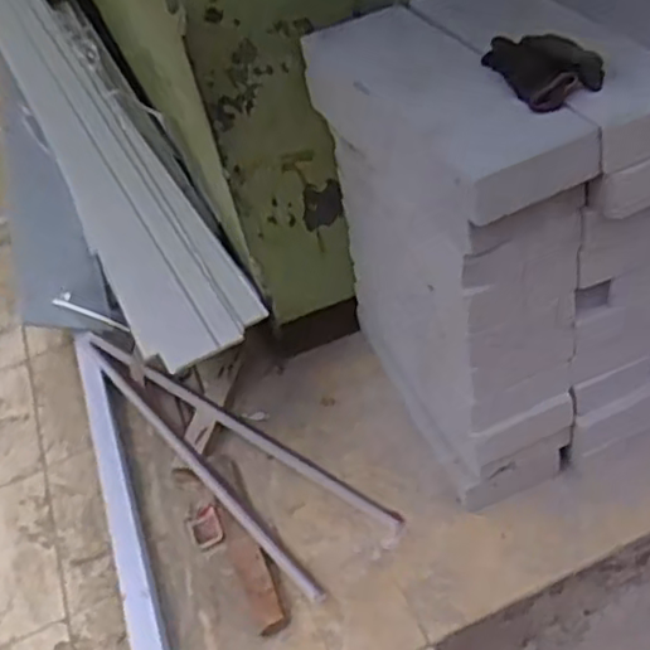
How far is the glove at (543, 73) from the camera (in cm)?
119.5
